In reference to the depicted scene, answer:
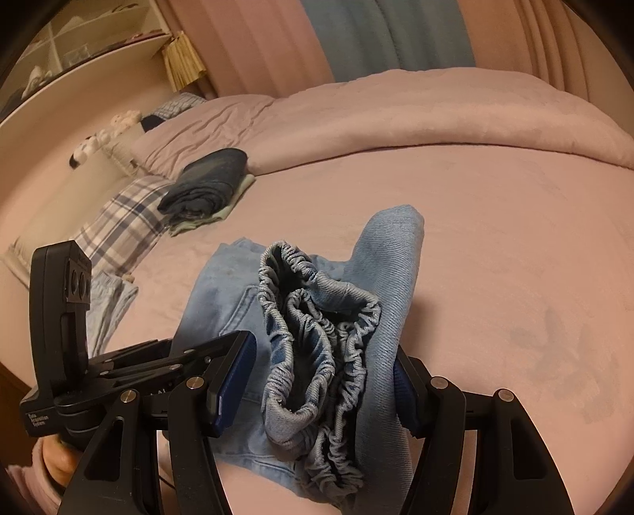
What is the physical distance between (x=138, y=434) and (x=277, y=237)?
351 mm

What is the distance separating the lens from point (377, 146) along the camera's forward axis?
0.479m

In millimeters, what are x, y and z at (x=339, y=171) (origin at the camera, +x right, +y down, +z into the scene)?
(52, -208, 478)

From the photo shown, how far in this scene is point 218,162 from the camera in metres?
0.548

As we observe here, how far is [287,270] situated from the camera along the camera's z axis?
12.0 cm

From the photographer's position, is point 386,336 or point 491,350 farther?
point 491,350

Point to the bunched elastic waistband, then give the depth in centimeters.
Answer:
[317,337], 10.2 centimeters

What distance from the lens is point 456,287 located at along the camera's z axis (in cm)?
20.6

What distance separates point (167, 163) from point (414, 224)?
0.945 m

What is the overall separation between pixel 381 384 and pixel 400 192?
0.330 metres

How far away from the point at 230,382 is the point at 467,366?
0.171m

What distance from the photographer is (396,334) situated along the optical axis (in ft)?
0.313

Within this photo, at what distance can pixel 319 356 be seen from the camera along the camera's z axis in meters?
0.100

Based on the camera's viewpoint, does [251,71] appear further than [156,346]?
Yes

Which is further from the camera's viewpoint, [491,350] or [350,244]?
[350,244]

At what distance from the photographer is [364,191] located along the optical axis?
39.0cm

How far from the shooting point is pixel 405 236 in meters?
0.118

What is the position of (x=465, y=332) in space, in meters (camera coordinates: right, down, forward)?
(0.127, 0.052, 0.172)

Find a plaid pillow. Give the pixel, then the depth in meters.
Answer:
(118,226), 0.551 meters
